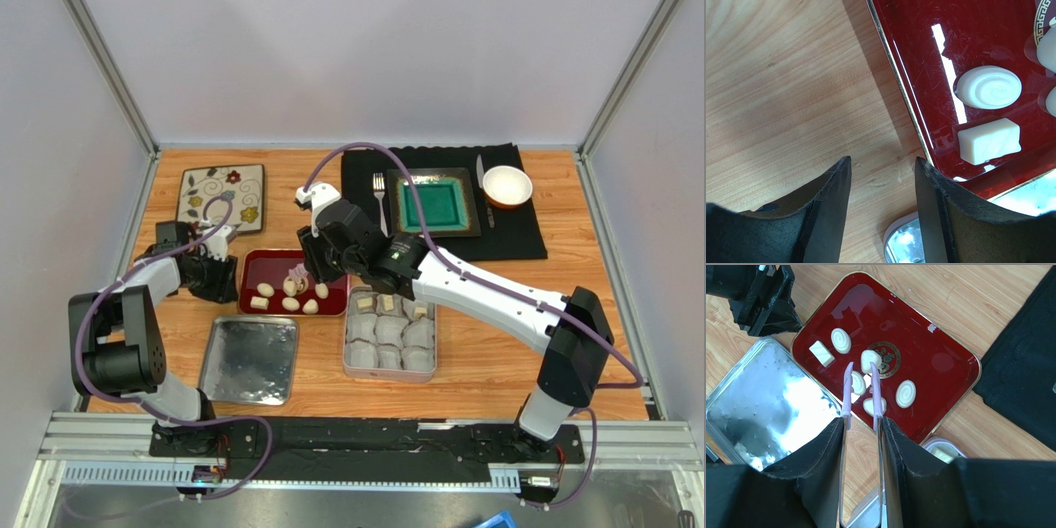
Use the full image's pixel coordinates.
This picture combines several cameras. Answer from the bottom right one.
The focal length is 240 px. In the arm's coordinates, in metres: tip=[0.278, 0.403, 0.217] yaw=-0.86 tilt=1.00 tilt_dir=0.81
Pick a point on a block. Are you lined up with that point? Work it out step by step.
Block: pixel (821, 353)
Spot straight below the gripper: (882, 421)
Error right in the image ≈ -0.087 m
Error up in the image ≈ 0.100 m
Image right, in the arm's axes = (cos(yaw), sin(yaw)) = (cos(-0.86), sin(-0.86)) = (0.652, -0.758)
Image up, in the arm's axes = (-sin(yaw), cos(yaw)) = (0.758, 0.652)
Move = error right * image right + error up * image up = -0.087 * (0.652, -0.758) + 0.100 * (0.758, 0.652) = (0.019, 0.131) m
Goal = tip + move = (0.278, 0.403) + (0.019, 0.131) = (0.297, 0.534) m
Length of the move = sqrt(0.019^2 + 0.131^2) = 0.132 m
Lined up (within 0.02 m)? 0.132 >= 0.02, so no
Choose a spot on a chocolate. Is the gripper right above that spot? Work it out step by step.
Chocolate: pixel (857, 382)
Spot straight below the gripper: (882, 421)
Error right in the image ≈ -0.034 m
Error up in the image ≈ 0.056 m
Image right, in the arm's axes = (cos(yaw), sin(yaw)) = (cos(-0.86), sin(-0.86)) = (0.652, -0.758)
Image up, in the arm's axes = (-sin(yaw), cos(yaw)) = (0.758, 0.652)
Move = error right * image right + error up * image up = -0.034 * (0.652, -0.758) + 0.056 * (0.758, 0.652) = (0.020, 0.062) m
Goal = tip + move = (0.278, 0.403) + (0.020, 0.062) = (0.298, 0.465) m
Length of the move = sqrt(0.020^2 + 0.062^2) = 0.065 m
Lined up (within 0.02 m)? 0.065 >= 0.02, so no
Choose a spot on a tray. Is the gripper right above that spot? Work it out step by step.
Tray: pixel (938, 364)
Spot straight below the gripper: (882, 421)
Error right in the image ≈ 0.081 m
Error up in the image ≈ 0.080 m
Image right, in the arm's axes = (cos(yaw), sin(yaw)) = (cos(-0.86), sin(-0.86)) = (0.652, -0.758)
Image up, in the arm's axes = (-sin(yaw), cos(yaw)) = (0.758, 0.652)
Move = error right * image right + error up * image up = 0.081 * (0.652, -0.758) + 0.080 * (0.758, 0.652) = (0.113, -0.009) m
Goal = tip + move = (0.278, 0.403) + (0.113, -0.009) = (0.391, 0.394) m
Length of the move = sqrt(0.113^2 + (-0.009)^2) = 0.113 m
Lined up (within 0.02 m)? 0.113 >= 0.02, so no
